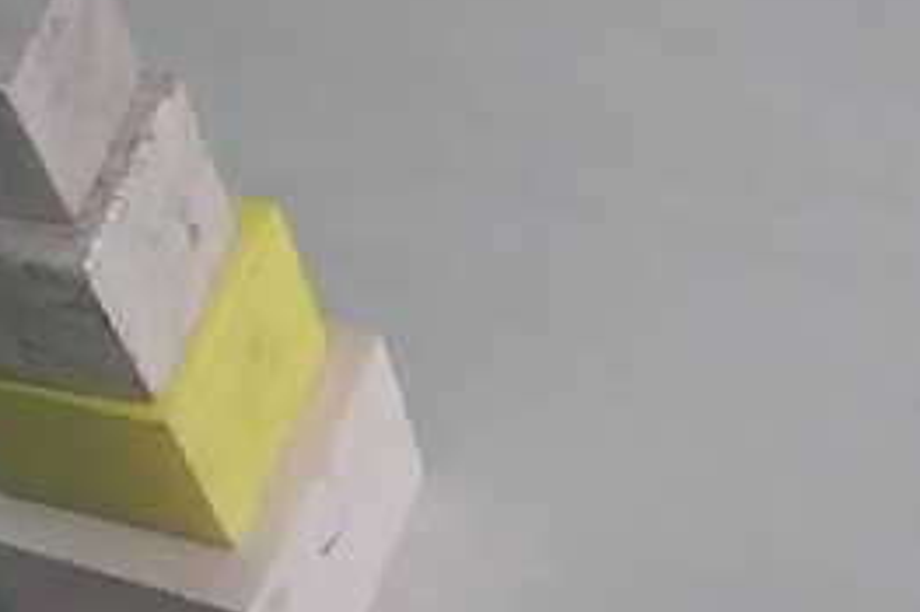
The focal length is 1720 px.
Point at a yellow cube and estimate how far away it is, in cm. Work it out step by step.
Pixel: (180, 459)
Endpoints: (3, 488), (325, 327)
Size in the image = sqrt((325 - 3)^2 + (488 - 327)^2) = 360 px
True size: about 8.3 cm
Depth = focal length * true size / size in the image = 1720 * 8.3 / 360 = 39.7 cm
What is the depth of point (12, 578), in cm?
43.8
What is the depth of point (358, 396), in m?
0.438
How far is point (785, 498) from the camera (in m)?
0.503
